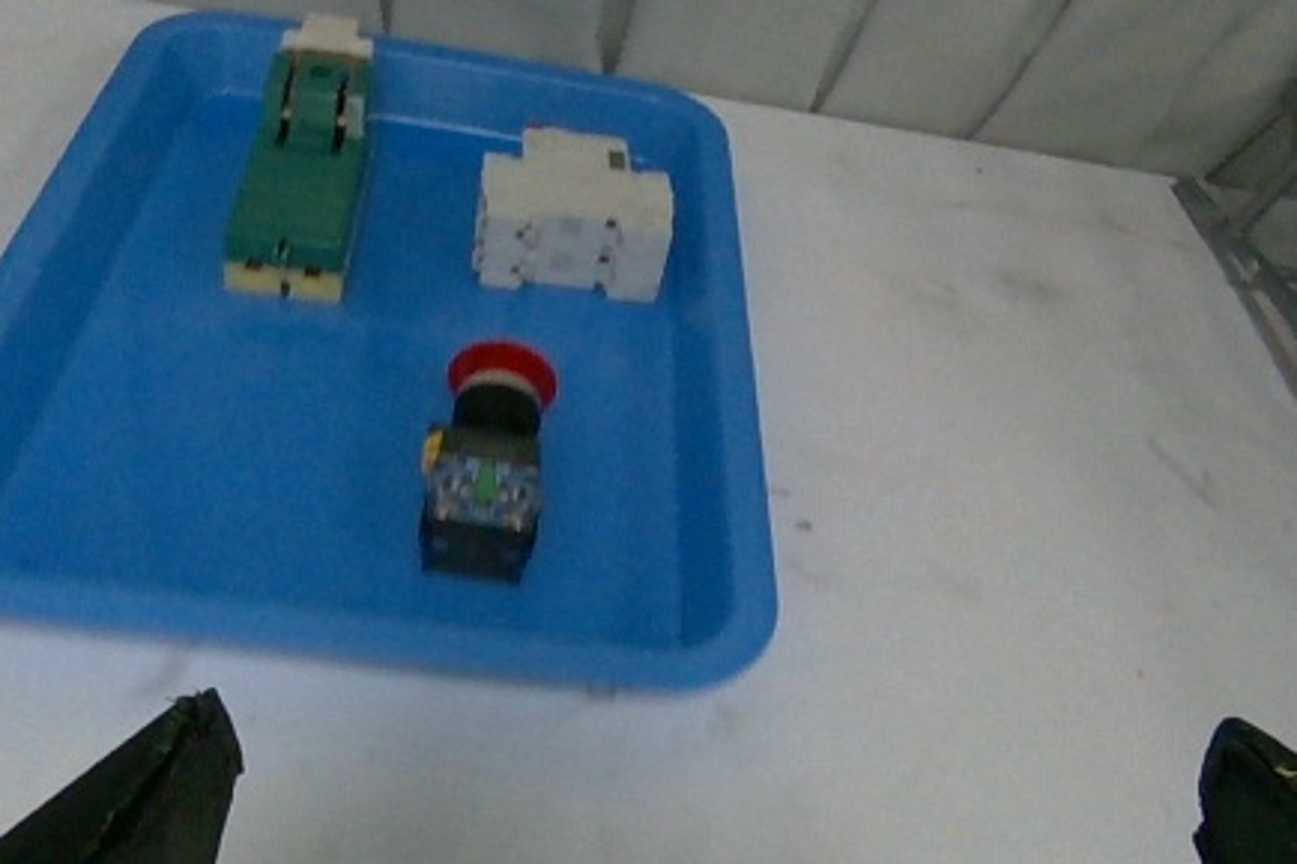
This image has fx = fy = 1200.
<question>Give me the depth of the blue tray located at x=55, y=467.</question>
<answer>38.2 centimetres</answer>
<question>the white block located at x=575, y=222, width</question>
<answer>7.6 centimetres</answer>
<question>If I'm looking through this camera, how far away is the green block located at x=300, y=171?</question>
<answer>45.9 centimetres</answer>
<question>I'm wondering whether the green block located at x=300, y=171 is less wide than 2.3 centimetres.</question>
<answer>No</answer>
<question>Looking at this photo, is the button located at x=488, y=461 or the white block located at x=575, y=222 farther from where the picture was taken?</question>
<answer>The white block</answer>
